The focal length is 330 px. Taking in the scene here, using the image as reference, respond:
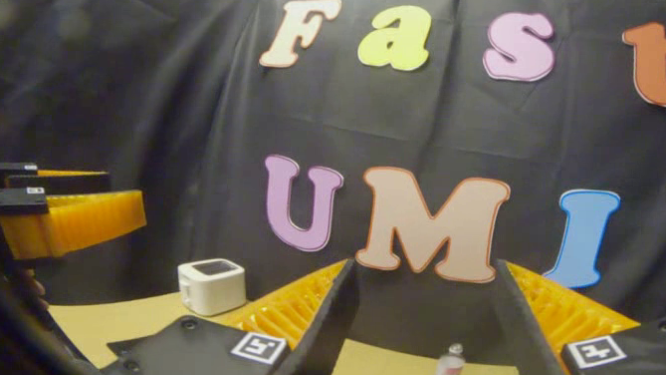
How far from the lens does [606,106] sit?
1.692ft

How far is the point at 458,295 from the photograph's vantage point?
29.07 inches

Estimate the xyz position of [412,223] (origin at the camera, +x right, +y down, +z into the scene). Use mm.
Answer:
(190, 104, 765)

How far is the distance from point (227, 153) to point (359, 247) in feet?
1.84

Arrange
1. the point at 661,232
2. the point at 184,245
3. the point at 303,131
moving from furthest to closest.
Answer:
the point at 184,245 → the point at 303,131 → the point at 661,232

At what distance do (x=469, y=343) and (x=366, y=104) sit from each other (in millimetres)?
805

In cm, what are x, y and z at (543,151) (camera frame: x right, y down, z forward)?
(47.2, -8.1, 60.7)

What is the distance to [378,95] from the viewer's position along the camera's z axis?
805 mm

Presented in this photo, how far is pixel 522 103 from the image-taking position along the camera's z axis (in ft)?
2.06

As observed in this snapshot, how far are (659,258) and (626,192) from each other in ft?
0.75

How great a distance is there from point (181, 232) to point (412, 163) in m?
0.83

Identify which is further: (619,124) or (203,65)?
(203,65)

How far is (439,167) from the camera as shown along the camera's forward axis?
72.7 cm

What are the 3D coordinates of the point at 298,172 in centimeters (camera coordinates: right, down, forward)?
(-10.0, -4.6, 90.9)

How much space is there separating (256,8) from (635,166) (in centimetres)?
146.1

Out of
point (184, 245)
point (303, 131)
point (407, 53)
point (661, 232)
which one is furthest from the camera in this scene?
point (184, 245)

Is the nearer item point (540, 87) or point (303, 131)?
point (540, 87)

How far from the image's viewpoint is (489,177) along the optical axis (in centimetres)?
67.0

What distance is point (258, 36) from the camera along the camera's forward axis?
106.1 centimetres

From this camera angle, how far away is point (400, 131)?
0.77 meters

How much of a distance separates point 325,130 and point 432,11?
49.7 centimetres

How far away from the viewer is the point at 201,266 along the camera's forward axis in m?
0.92

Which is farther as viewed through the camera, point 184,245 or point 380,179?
point 184,245
